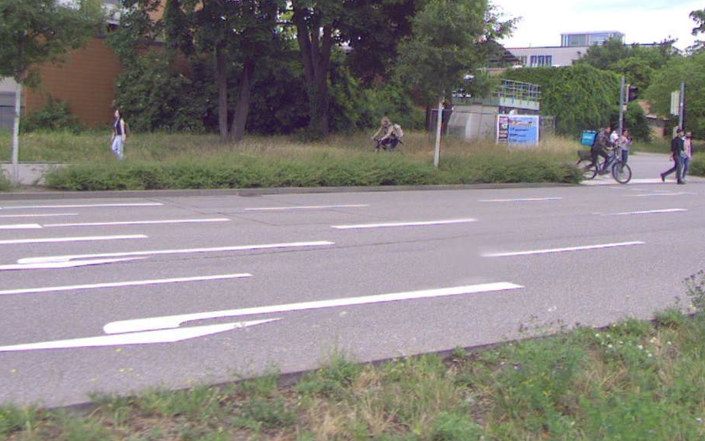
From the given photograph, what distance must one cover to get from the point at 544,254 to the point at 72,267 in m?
5.30

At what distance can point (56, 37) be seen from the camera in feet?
47.7

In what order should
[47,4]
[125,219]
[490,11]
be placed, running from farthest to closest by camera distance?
[490,11] > [47,4] > [125,219]

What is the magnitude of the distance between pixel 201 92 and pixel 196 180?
72.7ft

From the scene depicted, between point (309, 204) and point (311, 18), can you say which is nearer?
point (309, 204)

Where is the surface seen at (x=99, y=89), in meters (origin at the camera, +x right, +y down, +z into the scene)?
(-11.92, -5.87, 34.36)

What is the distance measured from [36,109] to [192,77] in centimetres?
1008

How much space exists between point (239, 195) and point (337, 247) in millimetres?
7231

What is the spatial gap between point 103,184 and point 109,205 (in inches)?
105

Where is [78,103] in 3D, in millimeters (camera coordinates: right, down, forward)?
(-12607, -5115, 33512)

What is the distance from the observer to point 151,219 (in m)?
11.4

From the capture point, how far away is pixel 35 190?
47.7 ft

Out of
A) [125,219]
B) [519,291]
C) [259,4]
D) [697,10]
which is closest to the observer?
[519,291]

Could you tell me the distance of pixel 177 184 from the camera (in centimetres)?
1676

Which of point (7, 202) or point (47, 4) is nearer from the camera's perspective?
point (7, 202)

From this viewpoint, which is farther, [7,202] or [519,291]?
[7,202]

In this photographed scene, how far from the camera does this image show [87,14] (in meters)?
14.8

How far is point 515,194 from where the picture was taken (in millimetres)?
18645

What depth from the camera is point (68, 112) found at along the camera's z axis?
3150 cm

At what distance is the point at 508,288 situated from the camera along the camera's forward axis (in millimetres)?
7055

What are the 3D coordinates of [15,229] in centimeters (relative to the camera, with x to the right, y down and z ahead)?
(-447, 13, 971)

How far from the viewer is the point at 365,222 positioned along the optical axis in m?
11.9

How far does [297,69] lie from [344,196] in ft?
73.1
